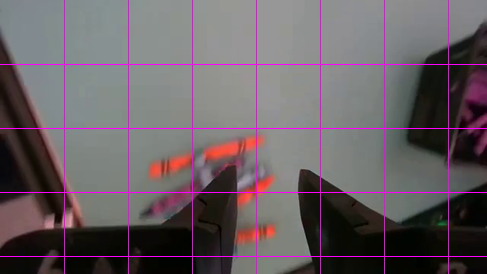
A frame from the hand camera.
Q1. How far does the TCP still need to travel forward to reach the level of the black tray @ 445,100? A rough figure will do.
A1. 107 mm.

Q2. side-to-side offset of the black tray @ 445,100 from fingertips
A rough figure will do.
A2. Right: 158 mm.

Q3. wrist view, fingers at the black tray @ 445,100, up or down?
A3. Up.

